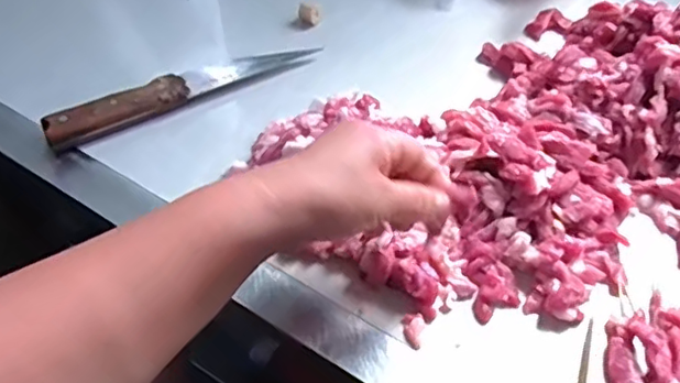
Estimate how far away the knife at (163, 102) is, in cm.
56.1
